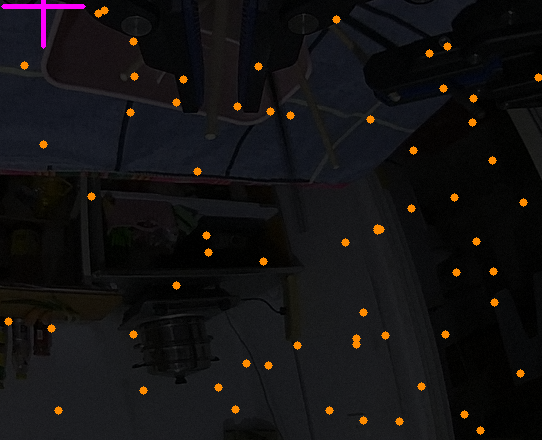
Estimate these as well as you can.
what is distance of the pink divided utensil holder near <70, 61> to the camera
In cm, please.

About 18.0cm

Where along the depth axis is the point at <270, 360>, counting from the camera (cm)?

About 147.9cm

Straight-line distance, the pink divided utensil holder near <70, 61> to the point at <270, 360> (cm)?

About 145.8cm

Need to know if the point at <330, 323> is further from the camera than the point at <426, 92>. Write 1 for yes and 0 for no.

1

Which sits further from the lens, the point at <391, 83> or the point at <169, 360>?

The point at <169, 360>

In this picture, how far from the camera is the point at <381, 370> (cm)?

About 110.7cm

